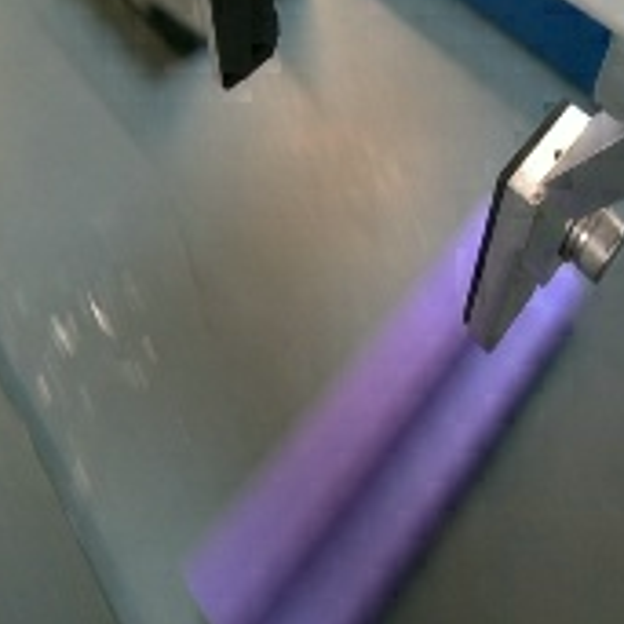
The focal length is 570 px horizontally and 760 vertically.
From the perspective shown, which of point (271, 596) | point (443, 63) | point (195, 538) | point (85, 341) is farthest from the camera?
point (443, 63)

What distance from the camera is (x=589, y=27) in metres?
0.263

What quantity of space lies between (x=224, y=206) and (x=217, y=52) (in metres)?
0.099

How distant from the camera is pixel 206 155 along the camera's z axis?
0.886 ft

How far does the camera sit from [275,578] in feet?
0.545

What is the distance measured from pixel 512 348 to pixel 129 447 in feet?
0.459

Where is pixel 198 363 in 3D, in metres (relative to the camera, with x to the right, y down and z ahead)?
(-0.044, 0.015, 0.224)

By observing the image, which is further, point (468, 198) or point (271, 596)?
point (468, 198)

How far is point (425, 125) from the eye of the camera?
0.274m

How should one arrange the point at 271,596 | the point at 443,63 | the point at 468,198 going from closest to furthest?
the point at 271,596 < the point at 468,198 < the point at 443,63

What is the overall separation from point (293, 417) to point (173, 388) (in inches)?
1.86

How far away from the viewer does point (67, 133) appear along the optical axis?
0.916 feet

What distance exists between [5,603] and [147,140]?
6.59 inches

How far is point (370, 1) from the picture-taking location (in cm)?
31.6

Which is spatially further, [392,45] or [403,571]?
[392,45]

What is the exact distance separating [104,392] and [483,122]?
19.5 centimetres

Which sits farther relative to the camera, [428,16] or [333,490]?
[428,16]

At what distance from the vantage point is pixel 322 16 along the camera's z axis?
1.024ft

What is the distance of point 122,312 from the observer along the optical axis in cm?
23.5

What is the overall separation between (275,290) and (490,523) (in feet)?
0.353

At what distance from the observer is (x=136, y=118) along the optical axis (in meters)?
0.282

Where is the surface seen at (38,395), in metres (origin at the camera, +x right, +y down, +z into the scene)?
(-0.104, 0.024, 0.220)

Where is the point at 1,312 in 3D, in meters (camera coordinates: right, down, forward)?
(-0.127, 0.000, 0.237)
